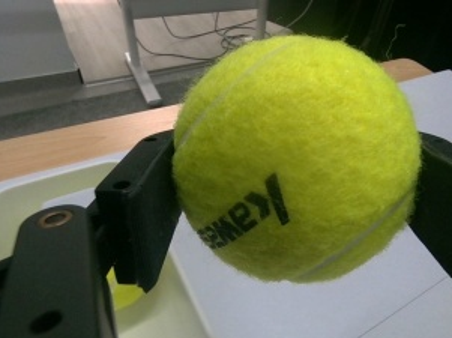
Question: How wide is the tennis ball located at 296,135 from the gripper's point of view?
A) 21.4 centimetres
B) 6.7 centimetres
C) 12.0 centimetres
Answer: B

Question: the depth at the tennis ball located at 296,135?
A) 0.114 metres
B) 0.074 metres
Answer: B

